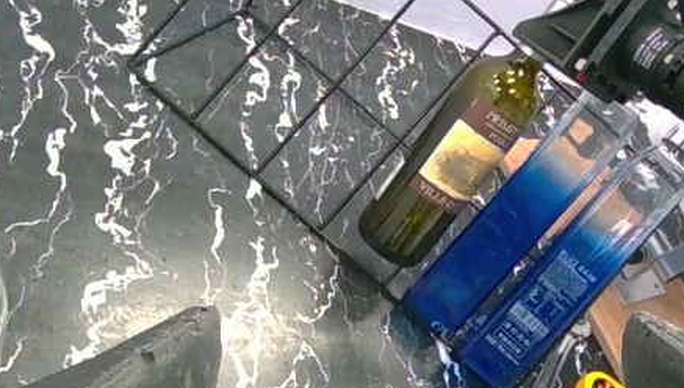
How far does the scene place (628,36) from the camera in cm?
50.2

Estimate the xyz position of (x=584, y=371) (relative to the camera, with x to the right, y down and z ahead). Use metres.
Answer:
(0.275, 0.201, 0.728)

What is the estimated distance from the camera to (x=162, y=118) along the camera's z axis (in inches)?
27.42

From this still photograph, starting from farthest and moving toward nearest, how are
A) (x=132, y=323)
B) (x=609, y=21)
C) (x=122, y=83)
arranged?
(x=122, y=83)
(x=132, y=323)
(x=609, y=21)

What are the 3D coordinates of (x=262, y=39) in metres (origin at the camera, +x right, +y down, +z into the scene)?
(-0.091, -0.180, 0.829)

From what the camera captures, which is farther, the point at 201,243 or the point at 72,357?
the point at 201,243

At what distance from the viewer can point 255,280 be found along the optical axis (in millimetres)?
626

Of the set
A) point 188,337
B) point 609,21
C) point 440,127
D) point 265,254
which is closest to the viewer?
point 188,337

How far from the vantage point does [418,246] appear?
0.627 meters

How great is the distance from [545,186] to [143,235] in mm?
362

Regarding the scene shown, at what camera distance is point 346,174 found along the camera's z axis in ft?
2.492

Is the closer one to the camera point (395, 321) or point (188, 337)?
point (188, 337)

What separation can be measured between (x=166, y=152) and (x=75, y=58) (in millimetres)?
129

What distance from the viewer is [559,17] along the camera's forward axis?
1.831 ft

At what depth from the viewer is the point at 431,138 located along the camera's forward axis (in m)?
0.602

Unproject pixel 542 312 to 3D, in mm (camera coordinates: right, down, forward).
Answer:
(188, 110, 611)

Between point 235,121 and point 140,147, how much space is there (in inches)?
4.31

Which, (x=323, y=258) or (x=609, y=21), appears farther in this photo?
(x=323, y=258)

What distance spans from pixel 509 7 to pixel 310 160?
1.444 ft

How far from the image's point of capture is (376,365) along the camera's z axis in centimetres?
62.4

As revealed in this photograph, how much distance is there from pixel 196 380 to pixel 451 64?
0.898 m

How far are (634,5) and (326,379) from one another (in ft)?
1.304

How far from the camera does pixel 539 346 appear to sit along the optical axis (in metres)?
0.612
